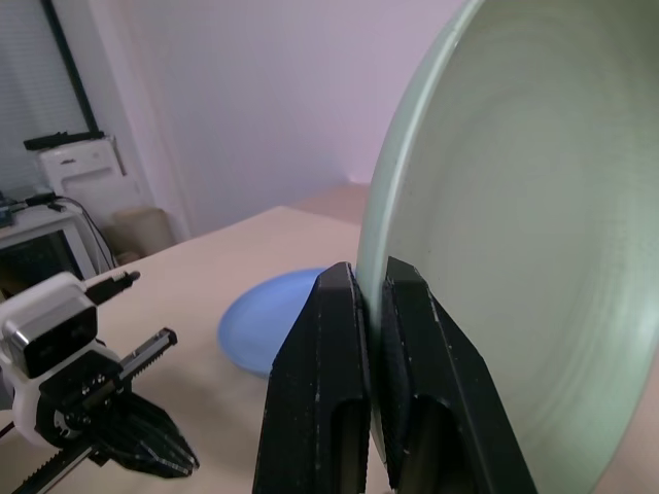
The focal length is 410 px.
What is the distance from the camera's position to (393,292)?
7.3 centimetres

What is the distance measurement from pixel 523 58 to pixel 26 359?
253mm

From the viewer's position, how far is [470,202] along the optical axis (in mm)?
125

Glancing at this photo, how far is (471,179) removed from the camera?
4.88 inches

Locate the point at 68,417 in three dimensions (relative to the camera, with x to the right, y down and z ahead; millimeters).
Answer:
(-139, 92, 219)

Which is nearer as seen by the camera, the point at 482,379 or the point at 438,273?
the point at 482,379

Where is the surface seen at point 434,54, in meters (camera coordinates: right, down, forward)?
(0.021, -0.037, 0.079)

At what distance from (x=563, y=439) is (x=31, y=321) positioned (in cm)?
25.4

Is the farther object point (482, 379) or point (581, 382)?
point (581, 382)

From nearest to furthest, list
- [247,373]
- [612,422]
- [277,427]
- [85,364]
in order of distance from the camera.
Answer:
[277,427], [612,422], [85,364], [247,373]

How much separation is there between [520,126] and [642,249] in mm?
99

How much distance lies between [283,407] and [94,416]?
0.725ft

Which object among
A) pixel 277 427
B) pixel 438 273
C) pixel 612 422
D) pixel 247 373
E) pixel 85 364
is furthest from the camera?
pixel 247 373

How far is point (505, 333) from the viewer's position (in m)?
0.148

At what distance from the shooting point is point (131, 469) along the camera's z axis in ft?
0.709

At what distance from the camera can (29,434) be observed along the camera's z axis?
0.758ft

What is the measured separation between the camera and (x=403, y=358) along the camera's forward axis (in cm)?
6.5

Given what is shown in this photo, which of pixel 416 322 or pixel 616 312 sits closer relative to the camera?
pixel 416 322

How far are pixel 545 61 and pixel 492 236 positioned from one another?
58 mm

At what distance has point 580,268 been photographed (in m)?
0.175

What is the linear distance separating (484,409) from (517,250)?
0.326 ft

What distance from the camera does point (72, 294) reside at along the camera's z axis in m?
0.225

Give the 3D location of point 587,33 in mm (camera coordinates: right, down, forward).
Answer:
(86, -70, 131)
